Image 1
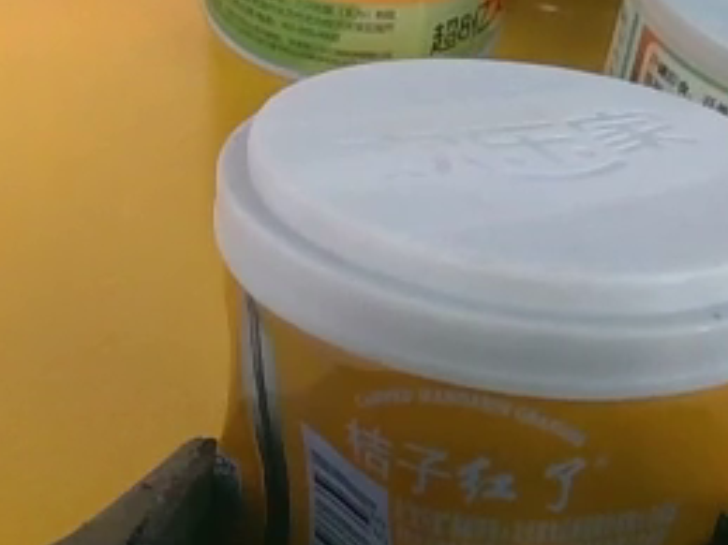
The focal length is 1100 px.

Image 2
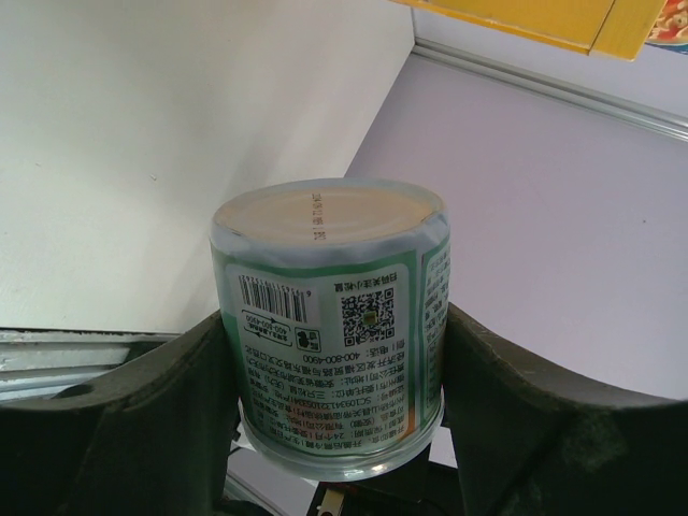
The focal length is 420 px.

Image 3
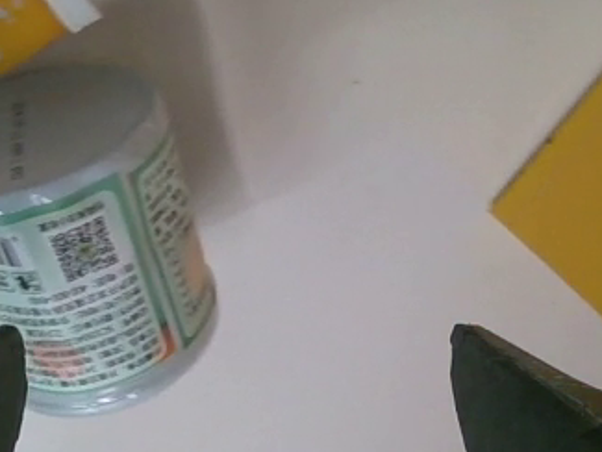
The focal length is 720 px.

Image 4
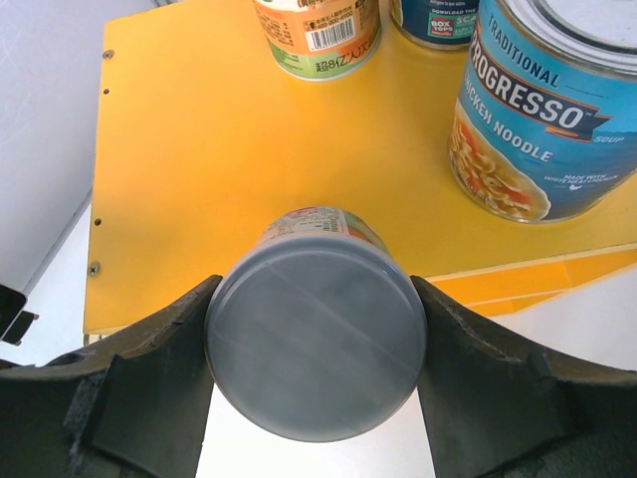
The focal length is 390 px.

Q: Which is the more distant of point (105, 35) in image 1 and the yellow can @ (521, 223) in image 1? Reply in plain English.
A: I'd go with point (105, 35) in image 1.
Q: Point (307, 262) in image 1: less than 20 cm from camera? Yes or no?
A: yes
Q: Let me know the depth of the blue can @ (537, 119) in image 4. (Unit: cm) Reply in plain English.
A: About 12.7 cm from the camera.
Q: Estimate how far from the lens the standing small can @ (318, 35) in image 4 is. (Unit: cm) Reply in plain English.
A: Looks like 21.4 cm.
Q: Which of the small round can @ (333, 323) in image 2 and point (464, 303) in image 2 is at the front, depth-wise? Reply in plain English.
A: I'd say the small round can @ (333, 323) in image 2.
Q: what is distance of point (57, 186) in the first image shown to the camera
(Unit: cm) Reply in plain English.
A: About 22.6 cm.
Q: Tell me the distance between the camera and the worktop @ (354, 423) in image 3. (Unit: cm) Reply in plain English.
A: 33.9 cm or so.
